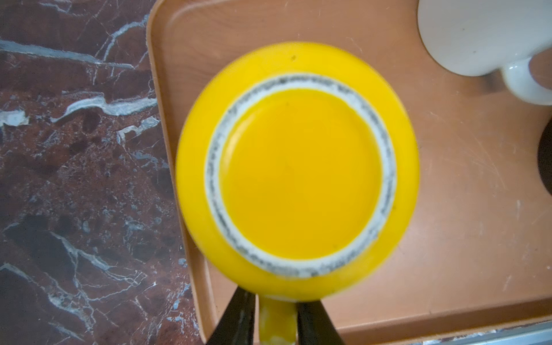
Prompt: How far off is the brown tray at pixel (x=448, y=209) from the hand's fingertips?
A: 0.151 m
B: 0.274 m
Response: A

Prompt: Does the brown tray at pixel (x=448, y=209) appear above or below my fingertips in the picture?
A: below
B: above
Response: B

